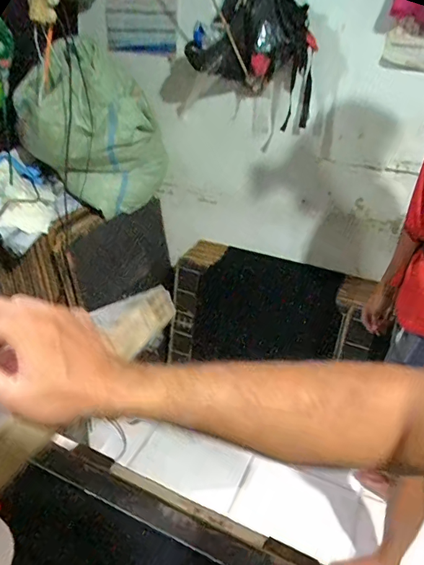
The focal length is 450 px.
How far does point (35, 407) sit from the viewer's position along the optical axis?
0.33 m

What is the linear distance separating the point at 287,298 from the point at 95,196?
31.79 inches

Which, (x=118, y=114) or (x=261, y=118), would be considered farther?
(x=261, y=118)

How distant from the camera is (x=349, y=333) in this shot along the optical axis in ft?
5.31

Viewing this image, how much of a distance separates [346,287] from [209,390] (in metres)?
1.38

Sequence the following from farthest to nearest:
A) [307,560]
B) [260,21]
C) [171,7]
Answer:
[171,7]
[260,21]
[307,560]

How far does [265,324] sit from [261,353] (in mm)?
140

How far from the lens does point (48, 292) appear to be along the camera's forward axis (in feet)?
5.31

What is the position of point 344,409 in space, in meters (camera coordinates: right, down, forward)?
(0.098, 0.094, 0.332)

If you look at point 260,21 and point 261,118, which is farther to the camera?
point 261,118

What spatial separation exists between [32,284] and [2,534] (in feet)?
3.52

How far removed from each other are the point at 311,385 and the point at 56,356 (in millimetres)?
196

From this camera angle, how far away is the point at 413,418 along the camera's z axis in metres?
0.33

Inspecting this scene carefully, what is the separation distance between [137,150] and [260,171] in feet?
1.82

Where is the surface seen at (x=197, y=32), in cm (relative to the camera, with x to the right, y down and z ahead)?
(-4.5, -77.7, 139.9)

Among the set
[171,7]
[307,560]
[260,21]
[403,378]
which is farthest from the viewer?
[171,7]

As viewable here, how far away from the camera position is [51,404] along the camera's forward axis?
0.33m

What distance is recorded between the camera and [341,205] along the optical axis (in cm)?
164.1

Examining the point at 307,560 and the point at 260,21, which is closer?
the point at 307,560

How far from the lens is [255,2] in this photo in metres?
1.24

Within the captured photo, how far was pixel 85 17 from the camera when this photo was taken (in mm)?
1646

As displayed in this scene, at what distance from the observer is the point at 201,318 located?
1883mm

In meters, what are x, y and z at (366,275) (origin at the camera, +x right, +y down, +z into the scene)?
(0.589, -0.027, 1.713)
